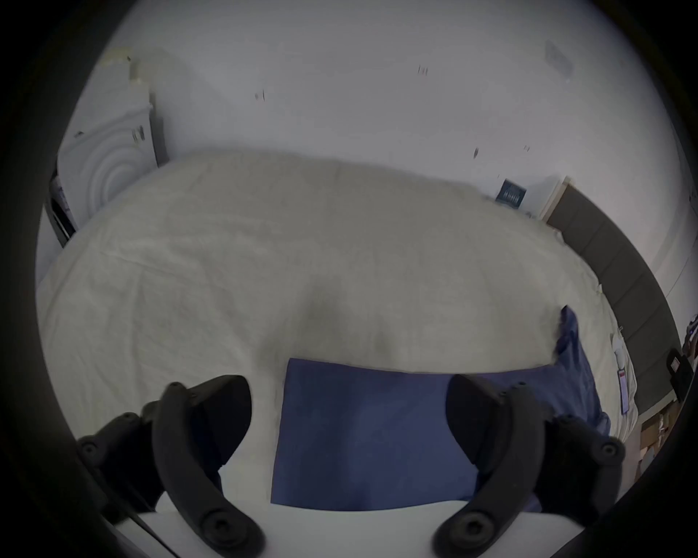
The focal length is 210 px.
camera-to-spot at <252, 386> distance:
17.7 cm
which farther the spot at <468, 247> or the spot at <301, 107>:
The spot at <301, 107>
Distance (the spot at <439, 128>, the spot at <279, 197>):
74.3 cm
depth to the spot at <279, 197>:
42.5 cm
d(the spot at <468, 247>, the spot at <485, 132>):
71.3 cm
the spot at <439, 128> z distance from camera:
66.3 cm
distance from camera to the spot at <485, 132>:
63.1 cm
